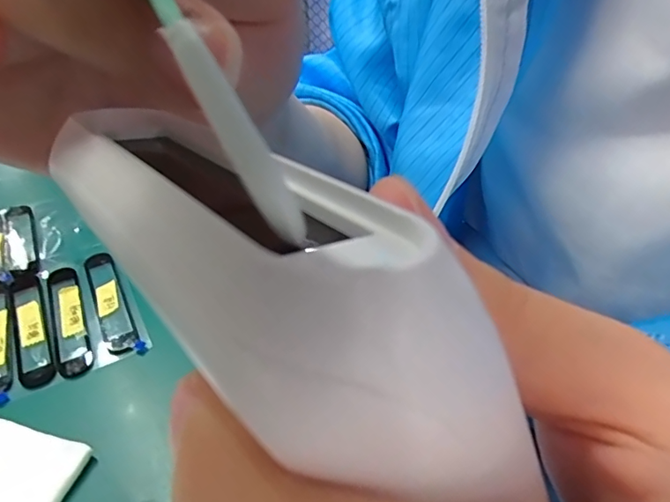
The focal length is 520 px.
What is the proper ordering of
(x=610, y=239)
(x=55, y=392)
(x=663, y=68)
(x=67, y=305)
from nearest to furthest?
(x=663, y=68)
(x=610, y=239)
(x=55, y=392)
(x=67, y=305)

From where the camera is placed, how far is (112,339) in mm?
255

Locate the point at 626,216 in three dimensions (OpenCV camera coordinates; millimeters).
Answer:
(101, -12, 180)

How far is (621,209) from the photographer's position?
181 millimetres

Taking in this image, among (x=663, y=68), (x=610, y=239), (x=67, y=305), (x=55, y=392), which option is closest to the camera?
(x=663, y=68)

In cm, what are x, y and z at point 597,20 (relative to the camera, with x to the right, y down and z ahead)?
(9.0, -7.9, 17.8)

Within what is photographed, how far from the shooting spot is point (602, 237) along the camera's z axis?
18.9 centimetres

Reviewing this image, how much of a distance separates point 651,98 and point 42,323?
28.0 centimetres

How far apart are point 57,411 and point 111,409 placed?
0.02 meters

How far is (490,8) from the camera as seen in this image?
0.16 m

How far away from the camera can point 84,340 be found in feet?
0.83

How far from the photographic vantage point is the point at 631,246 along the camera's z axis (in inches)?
7.06

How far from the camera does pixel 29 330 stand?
25.9 cm

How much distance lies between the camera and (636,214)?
176 millimetres

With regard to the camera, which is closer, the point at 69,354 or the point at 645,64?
the point at 645,64

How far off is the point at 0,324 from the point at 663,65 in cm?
30.4

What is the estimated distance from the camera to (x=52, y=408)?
22.7 cm

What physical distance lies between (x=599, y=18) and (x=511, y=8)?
3.6 cm

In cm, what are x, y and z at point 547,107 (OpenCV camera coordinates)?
(8.0, -5.4, 19.5)

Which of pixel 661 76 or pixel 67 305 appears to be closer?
pixel 661 76

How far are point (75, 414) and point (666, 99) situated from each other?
25.4cm

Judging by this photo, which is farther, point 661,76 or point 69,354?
point 69,354
